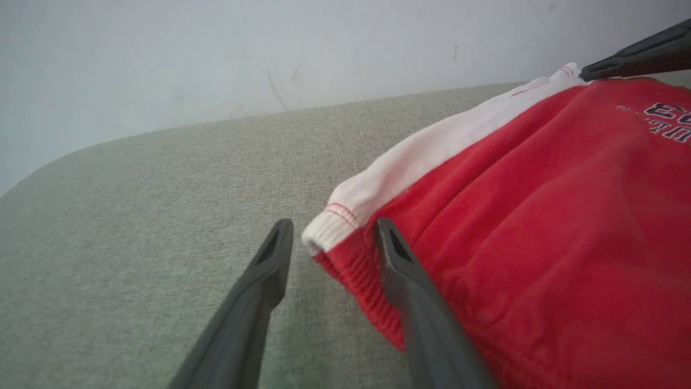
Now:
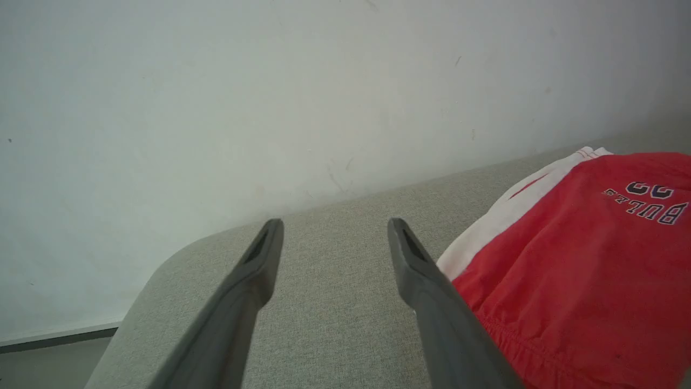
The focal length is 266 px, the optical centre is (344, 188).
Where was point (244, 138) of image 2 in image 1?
[151, 14]
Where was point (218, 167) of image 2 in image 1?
[118, 55]
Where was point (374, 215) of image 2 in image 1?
[304, 123]
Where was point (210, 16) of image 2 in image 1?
out of view
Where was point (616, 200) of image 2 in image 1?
[639, 116]
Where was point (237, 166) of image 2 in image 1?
[144, 57]
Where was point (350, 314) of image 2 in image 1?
[216, 241]
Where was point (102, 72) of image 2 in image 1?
out of view
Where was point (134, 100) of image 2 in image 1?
out of view
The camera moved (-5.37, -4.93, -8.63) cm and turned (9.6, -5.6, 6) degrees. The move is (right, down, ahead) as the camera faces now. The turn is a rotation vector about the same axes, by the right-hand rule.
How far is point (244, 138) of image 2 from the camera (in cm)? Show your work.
In image 1: (151, 14)
Lens distortion: too large to triangulate
Depth by eye ≈ 45.4 cm
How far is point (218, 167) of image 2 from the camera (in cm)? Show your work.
In image 1: (118, 55)
Lens distortion: too large to triangulate
Depth by eye ≈ 48.2 cm
